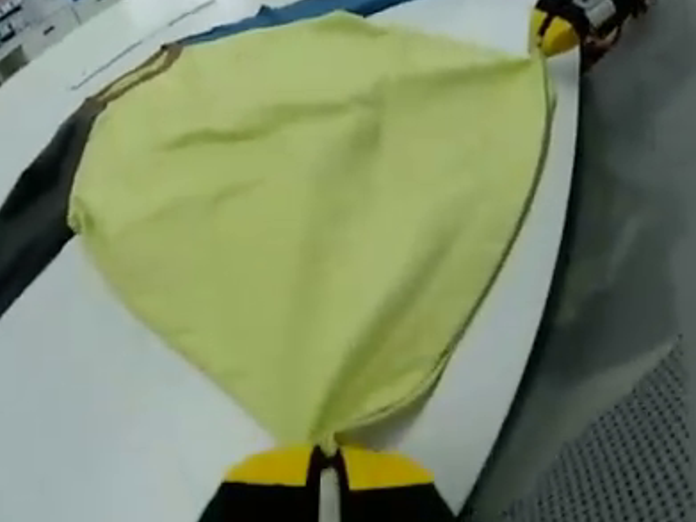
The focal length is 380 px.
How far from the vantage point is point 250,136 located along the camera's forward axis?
245mm

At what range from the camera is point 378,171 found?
0.710 feet

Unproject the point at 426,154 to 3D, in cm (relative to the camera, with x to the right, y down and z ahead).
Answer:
(4.9, -6.6, 22.3)

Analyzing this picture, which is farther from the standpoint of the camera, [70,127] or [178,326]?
[70,127]

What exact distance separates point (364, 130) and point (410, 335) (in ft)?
0.460

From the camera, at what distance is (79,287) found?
0.187m

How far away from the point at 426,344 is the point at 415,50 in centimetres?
27.6

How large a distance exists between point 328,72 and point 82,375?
0.938 ft

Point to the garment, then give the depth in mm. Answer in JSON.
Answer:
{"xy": [307, 209], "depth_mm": 199}

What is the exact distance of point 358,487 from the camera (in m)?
0.084

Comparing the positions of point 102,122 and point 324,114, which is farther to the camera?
point 102,122

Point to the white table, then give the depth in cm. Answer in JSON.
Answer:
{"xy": [75, 458], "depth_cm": 12.9}

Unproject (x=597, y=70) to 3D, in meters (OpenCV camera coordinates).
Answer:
(0.253, -0.196, 0.281)

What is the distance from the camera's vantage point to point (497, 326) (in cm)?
16.0

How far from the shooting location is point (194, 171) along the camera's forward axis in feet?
0.750

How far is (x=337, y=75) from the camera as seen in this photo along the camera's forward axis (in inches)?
11.20

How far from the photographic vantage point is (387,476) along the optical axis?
8.9 cm

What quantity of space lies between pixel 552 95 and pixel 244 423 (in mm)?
332
